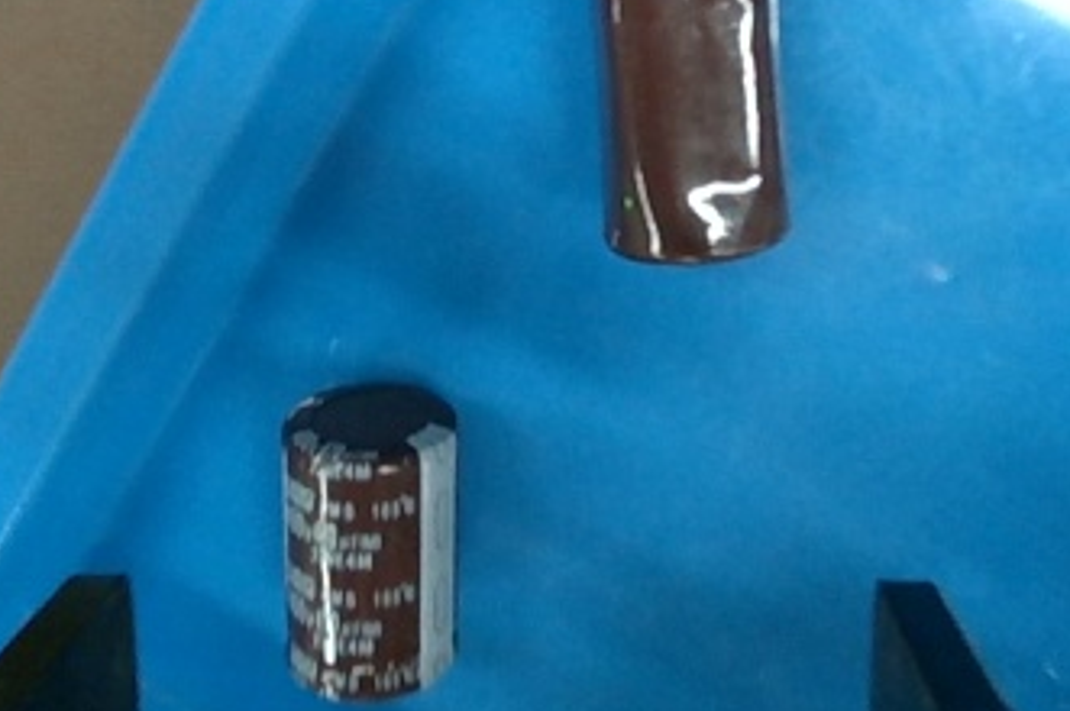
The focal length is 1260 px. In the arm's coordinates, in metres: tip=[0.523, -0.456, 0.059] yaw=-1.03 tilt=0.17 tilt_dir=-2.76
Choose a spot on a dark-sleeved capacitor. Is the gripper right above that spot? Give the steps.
Dark-sleeved capacitor: at (370, 538)
Spot straight below the gripper: (535, 429)
Offset right in the picture ≈ -0.024 m
Offset up in the picture ≈ -0.005 m
Picture right, in the arm's axes = (cos(yaw), sin(yaw)) = (cos(-1.03), sin(-1.03)) = (0.515, -0.857)
Picture up, in the arm's axes = (-sin(yaw), cos(yaw)) = (0.857, 0.515)
Move = offset right · picture right + offset up · picture up = -0.024 · (0.515, -0.857) + (-0.005) · (0.857, 0.515) = (-0.017, 0.018) m
Goal = tip + move = (0.523, -0.456) + (-0.017, 0.018) = (0.506, -0.438) m
Distance to move = √((-0.017)² + 0.018²) = 0.025 m
Lined up (within 0.02 m)? 0.025 ≥ 0.02, so no
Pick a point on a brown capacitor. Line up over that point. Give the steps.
Brown capacitor: at (686, 50)
Spot straight below the gripper: (535, 429)
Offset right in the picture ≈ 0.025 m
Offset up in the picture ≈ 0.073 m
Picture right, in the arm's axes = (cos(yaw), sin(yaw)) = (cos(-1.03), sin(-1.03)) = (0.515, -0.857)
Picture up, in the arm's axes = (-sin(yaw), cos(yaw)) = (0.857, 0.515)
Move = offset right · picture right + offset up · picture up = 0.025 · (0.515, -0.857) + 0.073 · (0.857, 0.515) = (0.075, 0.016) m
Goal = tip + move = (0.523, -0.456) + (0.075, 0.016) = (0.598, -0.440) m
Distance to move = √(0.075² + 0.016²) = 0.077 m
Lined up before the move (within 0.02 m)? 0.077 ≥ 0.02, so no
